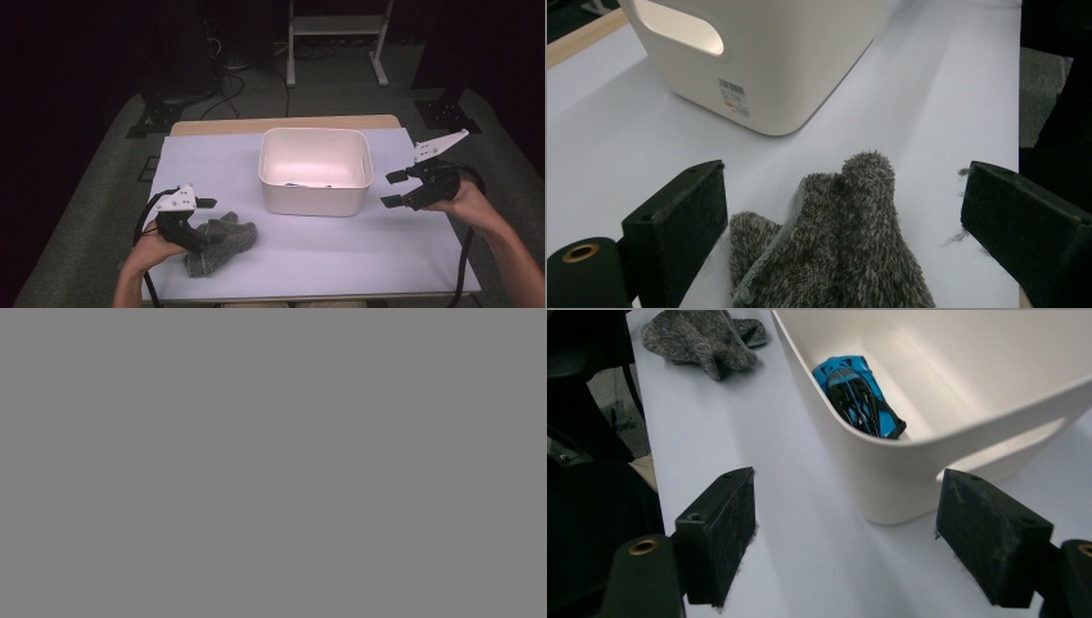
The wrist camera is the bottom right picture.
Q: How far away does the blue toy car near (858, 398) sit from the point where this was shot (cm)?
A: 28.6 centimeters
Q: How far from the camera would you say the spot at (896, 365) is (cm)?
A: 34.3 centimeters
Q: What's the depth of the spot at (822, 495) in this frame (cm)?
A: 27.8 centimeters
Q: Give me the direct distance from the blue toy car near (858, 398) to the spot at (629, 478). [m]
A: 0.359 meters
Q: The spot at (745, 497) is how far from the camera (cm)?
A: 8.9 centimeters
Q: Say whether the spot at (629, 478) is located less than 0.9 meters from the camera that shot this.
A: yes
